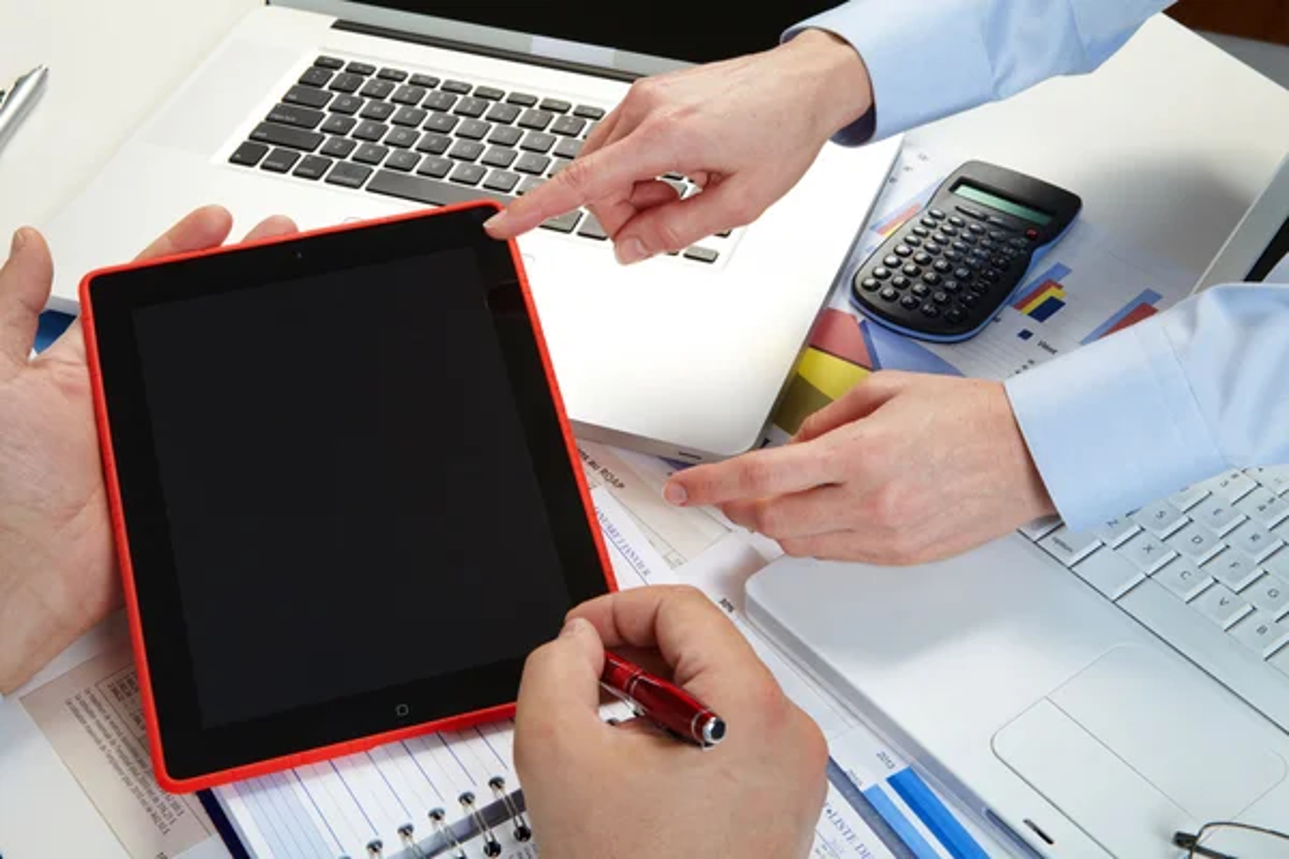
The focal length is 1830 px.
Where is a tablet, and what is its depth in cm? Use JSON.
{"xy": [336, 490], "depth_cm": 81.2}
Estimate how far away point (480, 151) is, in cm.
101.9
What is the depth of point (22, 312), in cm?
86.8
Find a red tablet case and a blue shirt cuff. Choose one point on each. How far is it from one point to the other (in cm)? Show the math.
Red tablet case: pixel (127, 561), depth ≈ 79.5 cm
Blue shirt cuff: pixel (1113, 426), depth ≈ 84.1 cm
Offset in the image plane ≈ 44.4 cm
Depth offset = 84.1 - 79.5 = 4.6 cm
Straight-line distance = sqrt(offset in the image plane^2 + depth offset^2) = sqrt(44.4^2 + 4.6^2) = 44.6 cm
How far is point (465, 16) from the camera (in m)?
1.078
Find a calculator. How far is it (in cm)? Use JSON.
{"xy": [963, 252], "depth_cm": 97.4}
